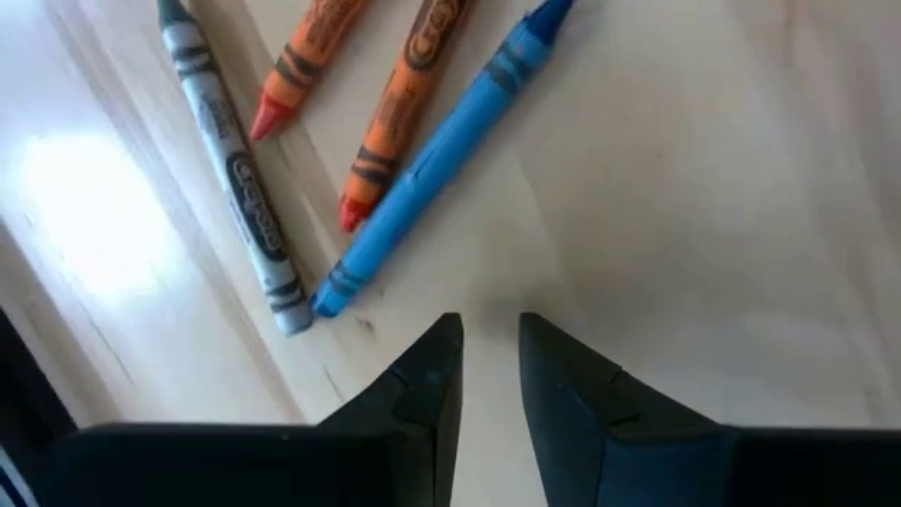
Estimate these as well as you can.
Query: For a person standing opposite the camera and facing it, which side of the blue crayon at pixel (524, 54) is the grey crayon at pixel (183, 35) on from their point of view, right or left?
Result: Right.
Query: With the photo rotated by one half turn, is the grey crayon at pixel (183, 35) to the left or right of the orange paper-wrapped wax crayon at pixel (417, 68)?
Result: Right.
